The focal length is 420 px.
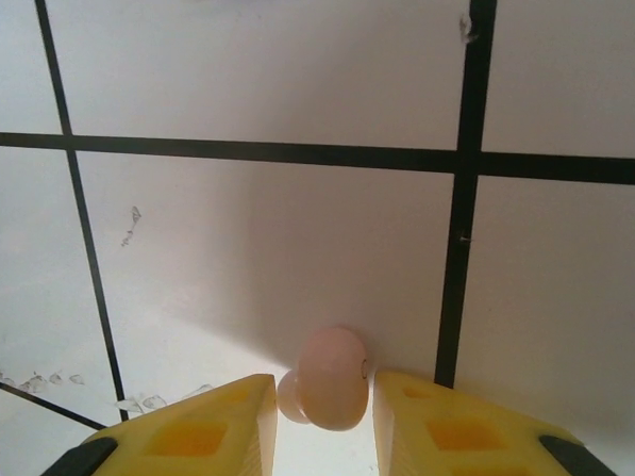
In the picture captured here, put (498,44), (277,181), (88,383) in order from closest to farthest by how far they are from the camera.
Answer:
(498,44)
(277,181)
(88,383)

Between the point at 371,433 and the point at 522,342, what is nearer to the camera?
the point at 522,342

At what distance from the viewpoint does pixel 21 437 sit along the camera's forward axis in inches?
6.96

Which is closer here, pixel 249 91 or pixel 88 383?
pixel 249 91

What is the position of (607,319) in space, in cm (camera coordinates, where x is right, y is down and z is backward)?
(4.8, 1.4, -7.0)

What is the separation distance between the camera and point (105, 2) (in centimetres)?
9.1

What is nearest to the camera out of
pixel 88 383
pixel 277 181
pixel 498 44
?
pixel 498 44

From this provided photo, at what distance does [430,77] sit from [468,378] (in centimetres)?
5.7

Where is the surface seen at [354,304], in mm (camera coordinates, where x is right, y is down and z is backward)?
(8, 14, -89)

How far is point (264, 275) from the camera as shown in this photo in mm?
96

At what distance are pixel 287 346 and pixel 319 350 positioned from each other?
0.54 inches

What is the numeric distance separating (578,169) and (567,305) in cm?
2.3

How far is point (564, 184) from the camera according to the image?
66 millimetres

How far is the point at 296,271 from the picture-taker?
0.303ft

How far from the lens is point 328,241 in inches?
3.42

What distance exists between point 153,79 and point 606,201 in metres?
0.090

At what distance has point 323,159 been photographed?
8.2 centimetres

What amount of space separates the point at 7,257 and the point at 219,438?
0.379ft

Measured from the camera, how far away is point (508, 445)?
0.199 ft

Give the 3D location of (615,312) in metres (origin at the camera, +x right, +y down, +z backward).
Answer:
(0.049, 0.012, -0.069)

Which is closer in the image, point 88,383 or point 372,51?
point 372,51

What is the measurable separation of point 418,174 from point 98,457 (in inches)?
2.64

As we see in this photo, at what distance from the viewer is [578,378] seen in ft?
0.245
